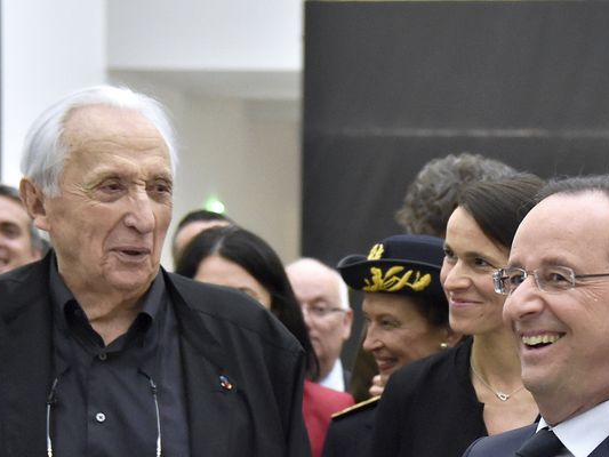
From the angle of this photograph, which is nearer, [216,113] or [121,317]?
[121,317]

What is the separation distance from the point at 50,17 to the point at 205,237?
7.95 meters

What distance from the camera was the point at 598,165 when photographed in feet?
30.9

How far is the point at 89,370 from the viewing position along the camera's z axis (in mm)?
4407

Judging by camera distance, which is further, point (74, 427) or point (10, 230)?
point (10, 230)

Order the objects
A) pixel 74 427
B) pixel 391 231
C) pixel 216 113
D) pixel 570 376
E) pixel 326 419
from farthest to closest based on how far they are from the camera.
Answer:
pixel 216 113, pixel 391 231, pixel 326 419, pixel 74 427, pixel 570 376

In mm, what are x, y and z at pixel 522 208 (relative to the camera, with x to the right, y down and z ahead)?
(530, -49, 4797)

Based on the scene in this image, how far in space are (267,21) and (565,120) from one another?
6.25m

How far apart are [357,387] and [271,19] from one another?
9269 mm

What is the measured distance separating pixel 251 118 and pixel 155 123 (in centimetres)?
1679

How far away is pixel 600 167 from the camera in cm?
939

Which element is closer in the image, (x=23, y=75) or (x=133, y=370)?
(x=133, y=370)

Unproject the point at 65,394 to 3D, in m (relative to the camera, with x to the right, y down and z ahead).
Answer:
(-0.53, 0.37, 4.36)

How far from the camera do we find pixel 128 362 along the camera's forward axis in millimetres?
4462

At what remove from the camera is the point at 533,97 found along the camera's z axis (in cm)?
963

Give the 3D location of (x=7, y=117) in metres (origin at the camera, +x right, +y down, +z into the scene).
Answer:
(-1.99, -0.74, 13.22)

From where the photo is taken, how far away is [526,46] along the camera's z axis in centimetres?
968

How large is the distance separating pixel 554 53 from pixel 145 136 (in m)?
5.38

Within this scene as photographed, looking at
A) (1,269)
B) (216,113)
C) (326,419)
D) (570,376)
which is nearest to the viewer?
(570,376)

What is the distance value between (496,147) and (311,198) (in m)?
1.04

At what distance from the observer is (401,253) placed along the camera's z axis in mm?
5696

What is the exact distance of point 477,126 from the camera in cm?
964

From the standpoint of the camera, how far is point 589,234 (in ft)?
11.3
